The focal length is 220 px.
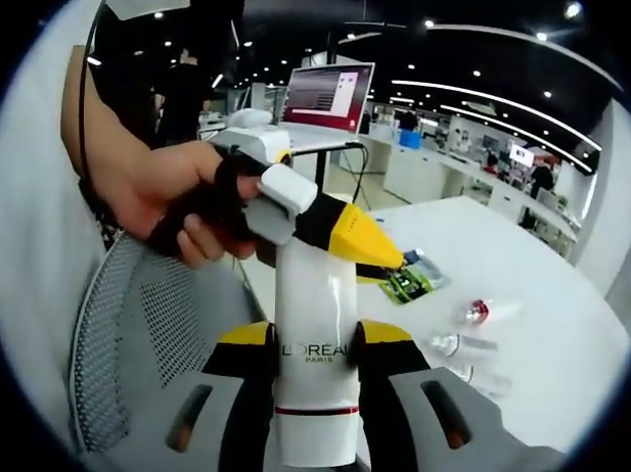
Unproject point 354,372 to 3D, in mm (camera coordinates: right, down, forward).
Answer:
(19, 69, 92)

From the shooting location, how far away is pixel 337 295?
4.38 inches

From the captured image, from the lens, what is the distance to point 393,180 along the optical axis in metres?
3.04

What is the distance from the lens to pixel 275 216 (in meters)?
0.13

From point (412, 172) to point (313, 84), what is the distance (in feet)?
8.45

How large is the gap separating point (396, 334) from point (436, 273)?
37.3 centimetres

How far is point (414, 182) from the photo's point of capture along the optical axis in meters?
2.76

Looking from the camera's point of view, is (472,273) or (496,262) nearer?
(472,273)

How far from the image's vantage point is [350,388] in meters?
0.09

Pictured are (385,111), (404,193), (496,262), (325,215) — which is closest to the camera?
(325,215)

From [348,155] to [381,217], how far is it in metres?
3.60

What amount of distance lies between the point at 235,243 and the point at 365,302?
23.8cm

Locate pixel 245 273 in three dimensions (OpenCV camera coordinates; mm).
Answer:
(-115, 62, 342)

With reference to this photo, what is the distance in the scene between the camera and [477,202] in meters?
0.93

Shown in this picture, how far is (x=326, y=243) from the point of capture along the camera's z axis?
0.12 meters

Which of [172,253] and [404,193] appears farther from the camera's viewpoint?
[404,193]

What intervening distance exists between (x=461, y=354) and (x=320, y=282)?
0.26m

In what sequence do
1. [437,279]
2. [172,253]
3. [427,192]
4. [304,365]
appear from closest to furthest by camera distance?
[304,365] < [172,253] < [437,279] < [427,192]

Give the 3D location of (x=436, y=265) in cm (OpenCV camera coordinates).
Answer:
(26.4, 6.6, 42.0)

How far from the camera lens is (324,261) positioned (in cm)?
12.2

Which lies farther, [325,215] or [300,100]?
[300,100]

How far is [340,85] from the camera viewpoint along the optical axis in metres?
0.53

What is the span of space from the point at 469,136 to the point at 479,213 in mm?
5016
